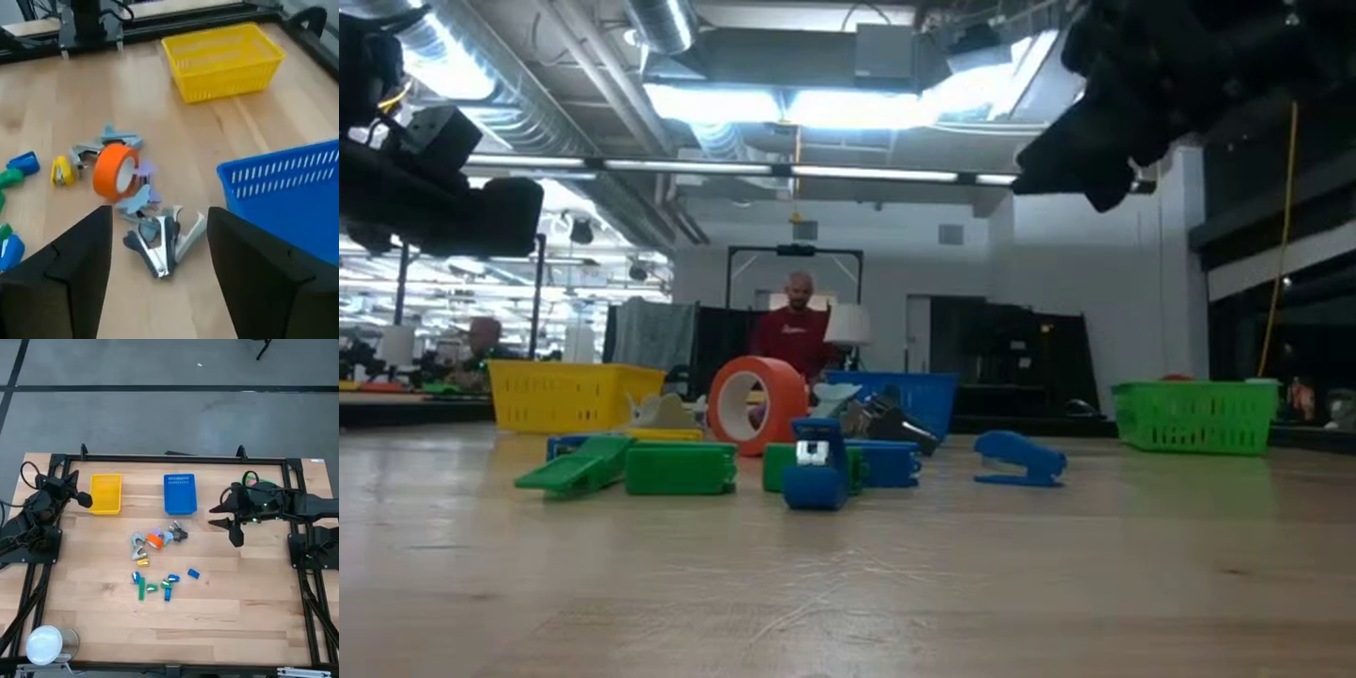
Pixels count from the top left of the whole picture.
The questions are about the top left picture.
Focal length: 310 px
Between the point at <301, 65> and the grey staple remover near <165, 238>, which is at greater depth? The point at <301, 65>
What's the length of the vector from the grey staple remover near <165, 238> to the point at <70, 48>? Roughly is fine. 43 cm
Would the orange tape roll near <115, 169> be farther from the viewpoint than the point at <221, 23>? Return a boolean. False
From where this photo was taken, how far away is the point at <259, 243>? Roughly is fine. 8 cm
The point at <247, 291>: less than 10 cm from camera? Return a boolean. True
